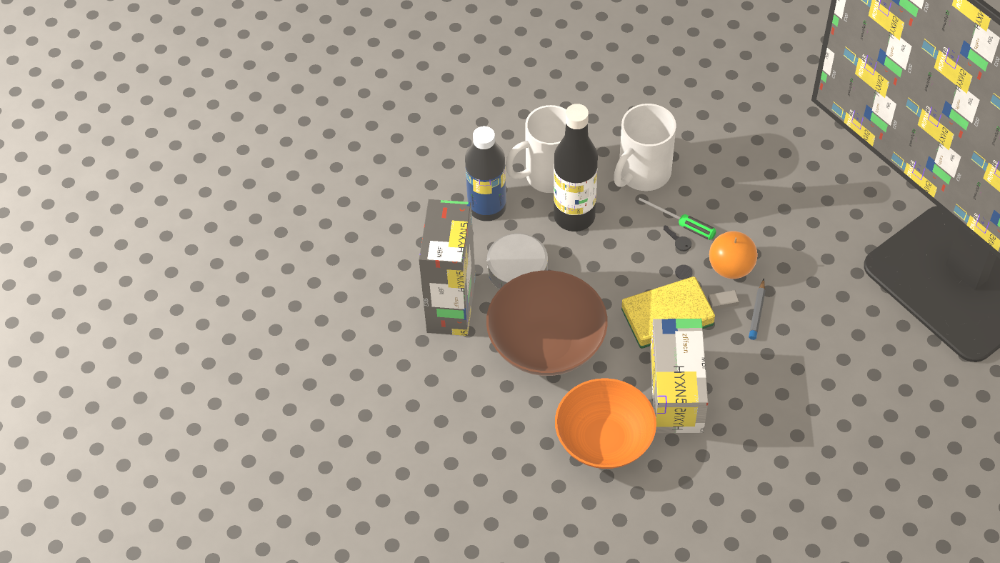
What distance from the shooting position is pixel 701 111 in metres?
2.58

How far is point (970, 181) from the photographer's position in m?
2.23

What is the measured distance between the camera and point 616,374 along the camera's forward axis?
2.33m

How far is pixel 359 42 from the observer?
105.07 inches

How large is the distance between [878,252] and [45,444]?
1.17 metres

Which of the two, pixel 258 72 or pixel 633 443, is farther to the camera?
pixel 258 72

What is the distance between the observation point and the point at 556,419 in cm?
224.5

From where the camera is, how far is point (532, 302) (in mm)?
2376

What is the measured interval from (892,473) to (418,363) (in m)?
0.65

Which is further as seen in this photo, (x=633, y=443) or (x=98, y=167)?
(x=98, y=167)

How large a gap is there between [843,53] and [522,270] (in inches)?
20.60

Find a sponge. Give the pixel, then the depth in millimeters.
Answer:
(666, 306), 2358 millimeters

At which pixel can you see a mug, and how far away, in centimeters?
(540, 147), 241.7 centimeters

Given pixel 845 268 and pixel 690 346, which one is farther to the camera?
pixel 845 268

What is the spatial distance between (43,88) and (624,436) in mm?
1058

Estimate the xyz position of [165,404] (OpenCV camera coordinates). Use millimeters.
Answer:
(-451, 166, 2318)

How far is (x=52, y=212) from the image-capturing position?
8.203 feet

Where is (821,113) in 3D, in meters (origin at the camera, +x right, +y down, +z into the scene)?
(0.479, -0.251, 2.571)

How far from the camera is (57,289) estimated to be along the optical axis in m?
2.43
